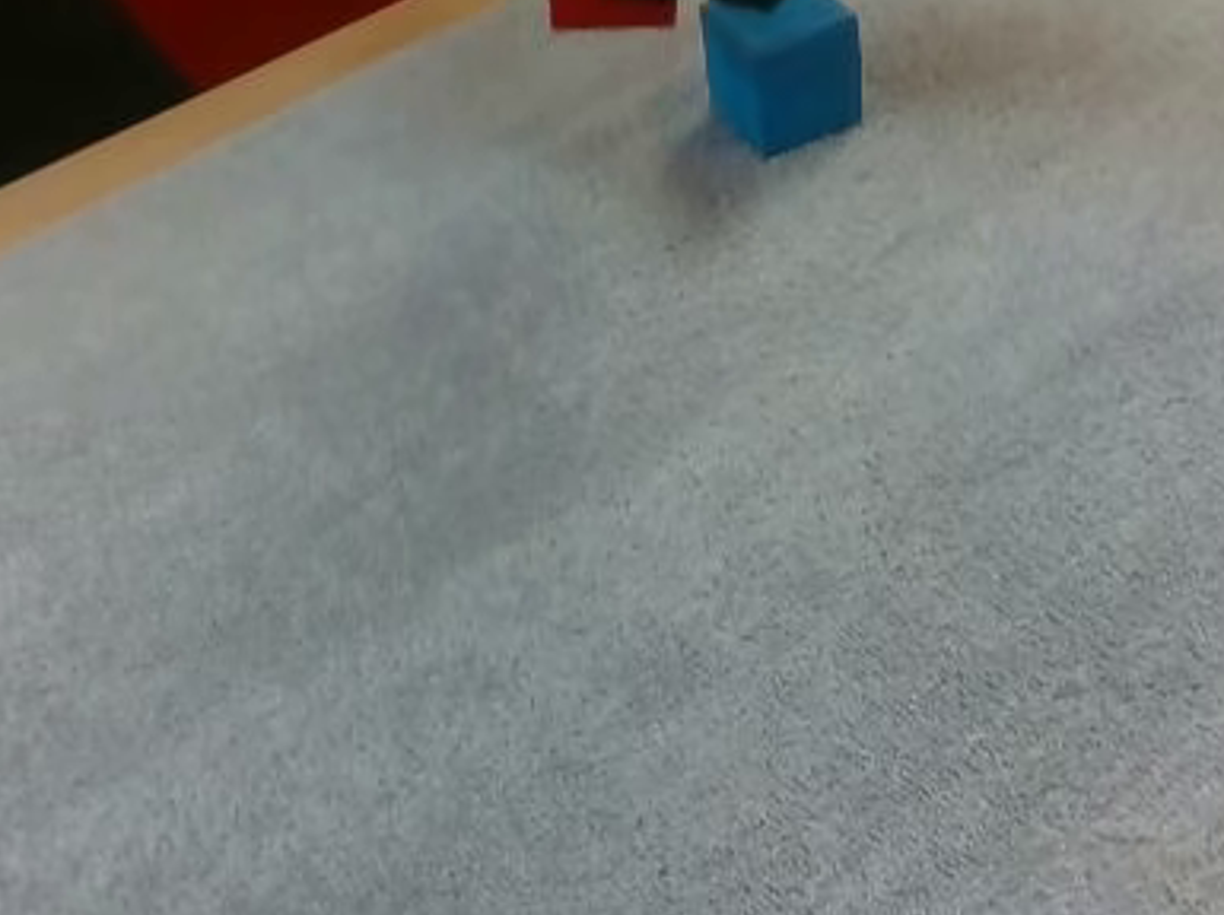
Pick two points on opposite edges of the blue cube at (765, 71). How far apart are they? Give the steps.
Physical span ≈ 5.4 cm
Edge pixels: (709, 86), (860, 48)
Apparent span = √((860 - 709)² + (86 - 48)²) = 156 px
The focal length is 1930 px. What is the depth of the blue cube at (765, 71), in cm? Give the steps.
Distance = focal length · physical span / apparent span = 1930 · 5.4 / 156 = 66.8 cm
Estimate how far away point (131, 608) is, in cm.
53.9
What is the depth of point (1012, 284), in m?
0.601
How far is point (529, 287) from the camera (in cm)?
62.4
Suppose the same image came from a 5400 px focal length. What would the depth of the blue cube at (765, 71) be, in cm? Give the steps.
Distance = focal length · physical span / apparent span = 5400 · 5.4 / 156 = 186.9 cm
